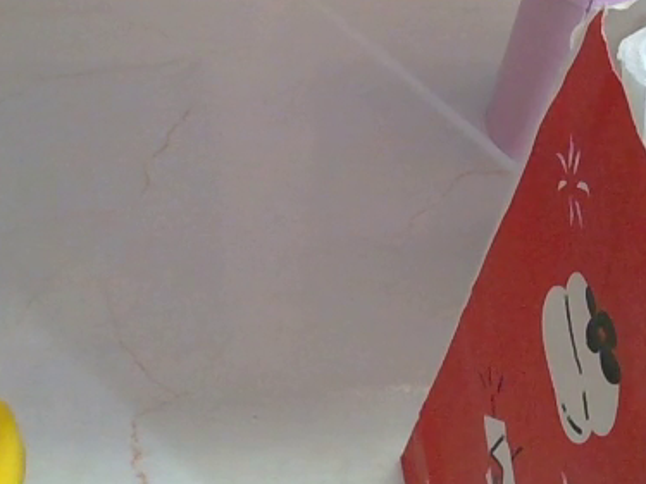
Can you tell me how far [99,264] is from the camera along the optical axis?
0.417 metres

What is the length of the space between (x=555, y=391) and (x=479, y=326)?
2.14 inches

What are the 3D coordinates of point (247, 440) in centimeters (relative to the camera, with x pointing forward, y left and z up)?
(35.4, 3.8, -9.9)

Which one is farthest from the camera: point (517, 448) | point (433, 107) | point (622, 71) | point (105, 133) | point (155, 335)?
point (433, 107)

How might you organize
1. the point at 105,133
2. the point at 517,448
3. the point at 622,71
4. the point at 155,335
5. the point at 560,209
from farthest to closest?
1. the point at 105,133
2. the point at 155,335
3. the point at 517,448
4. the point at 560,209
5. the point at 622,71

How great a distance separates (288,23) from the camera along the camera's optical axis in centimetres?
59.1

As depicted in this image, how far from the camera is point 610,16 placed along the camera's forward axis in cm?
14.5

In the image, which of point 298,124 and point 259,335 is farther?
point 298,124

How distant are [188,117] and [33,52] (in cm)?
15.2

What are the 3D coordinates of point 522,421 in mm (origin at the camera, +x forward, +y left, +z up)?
(197, -57, -51)

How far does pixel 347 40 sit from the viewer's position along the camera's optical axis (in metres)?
0.581

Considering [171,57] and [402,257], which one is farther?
[171,57]

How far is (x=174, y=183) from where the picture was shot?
1.517 feet

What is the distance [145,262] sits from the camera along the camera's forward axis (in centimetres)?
42.0

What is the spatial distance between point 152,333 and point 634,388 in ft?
0.982

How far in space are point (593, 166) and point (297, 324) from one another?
271 mm

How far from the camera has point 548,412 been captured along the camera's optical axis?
0.179m

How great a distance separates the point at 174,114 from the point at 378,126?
0.153 meters

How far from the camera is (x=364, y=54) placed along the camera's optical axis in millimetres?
569

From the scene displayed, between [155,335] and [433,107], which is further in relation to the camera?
[433,107]

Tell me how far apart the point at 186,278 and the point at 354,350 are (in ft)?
0.359

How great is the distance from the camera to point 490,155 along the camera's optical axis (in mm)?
498

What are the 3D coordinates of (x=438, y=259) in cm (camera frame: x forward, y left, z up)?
(43.4, -7.4, -1.0)
